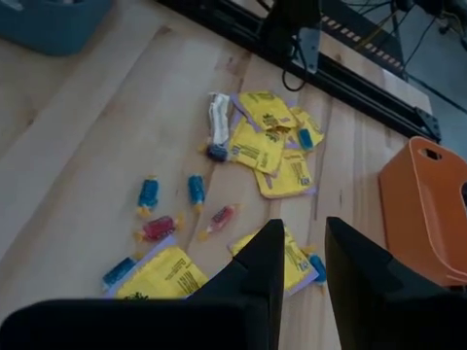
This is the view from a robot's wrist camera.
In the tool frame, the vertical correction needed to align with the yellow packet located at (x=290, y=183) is 96 mm down.
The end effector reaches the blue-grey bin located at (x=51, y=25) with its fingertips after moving 228 mm left, 87 mm up and 252 mm forward.
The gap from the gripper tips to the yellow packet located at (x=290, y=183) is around 301 mm.
